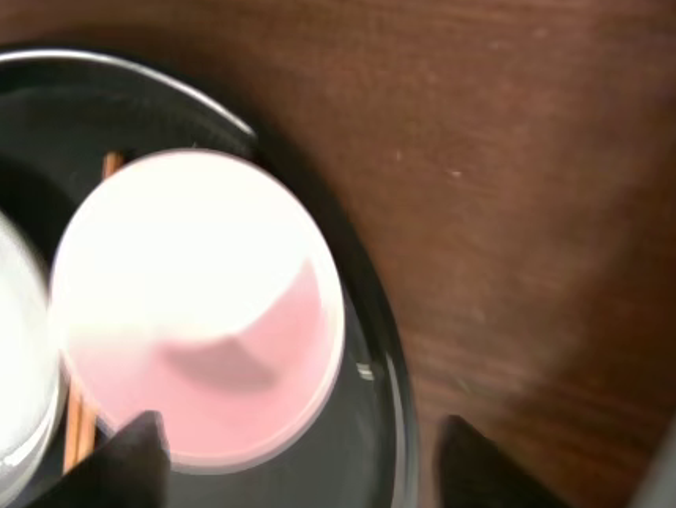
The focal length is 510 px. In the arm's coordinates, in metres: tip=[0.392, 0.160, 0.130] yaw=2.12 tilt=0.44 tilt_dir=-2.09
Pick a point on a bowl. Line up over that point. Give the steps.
Bowl: pixel (193, 311)
Going straight down, the gripper lands at: (349, 340)
Offset right in the picture ≈ -0.079 m
Offset up in the picture ≈ 0.001 m
Picture right, in the arm's axes = (cos(yaw), sin(yaw)) = (cos(2.12), sin(2.12)) = (-0.522, 0.853)
Picture up, in the arm's axes = (-sin(yaw), cos(yaw)) = (-0.853, -0.522)
Move = offset right × picture right + offset up × picture up = -0.079 × (-0.522, 0.853) + 0.001 × (-0.853, -0.522) = (0.040, -0.068) m
Goal = tip + move = (0.392, 0.160) + (0.040, -0.068) = (0.432, 0.092) m
Distance to move = √(0.040² + (-0.068)²) = 0.079 m
Lined up before moving (within 0.02 m)? 0.079 ≥ 0.02, so no
